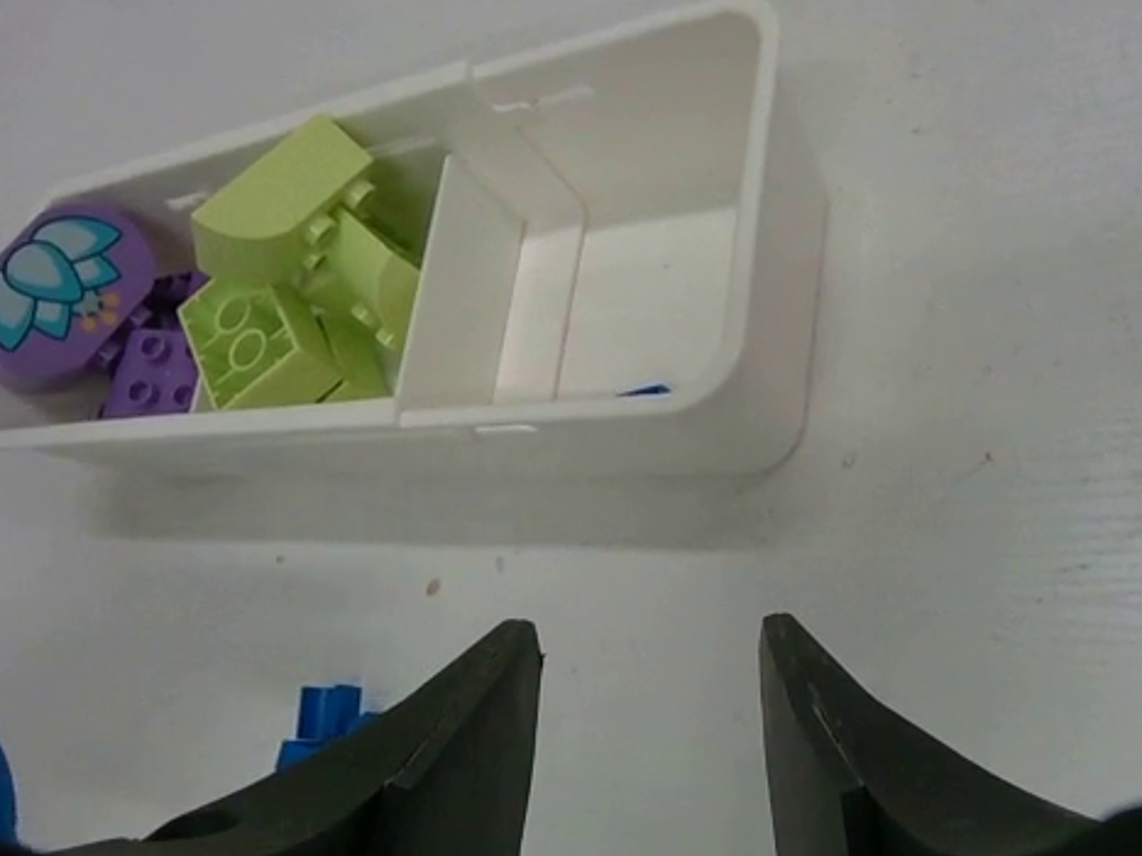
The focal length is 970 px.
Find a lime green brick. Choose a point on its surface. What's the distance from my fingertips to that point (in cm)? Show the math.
Where the fingertips would meet: pixel (648, 638), depth ≈ 14.9 cm
Lime green brick: pixel (262, 348), depth ≈ 28.1 cm
Ahead = object depth − fingertip depth = 28.1 − 14.9 = 13.2 cm
Right of the fingertips ≈ -11.7 cm
Down from the fingertips ≈ -6.7 cm
Distance = √(ahead² + right² + down²) = √(13.2² + (-11.7)² + (-6.7)²) = 18.9 cm
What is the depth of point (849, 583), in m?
0.23
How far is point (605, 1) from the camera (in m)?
0.32
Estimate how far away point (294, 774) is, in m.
0.09
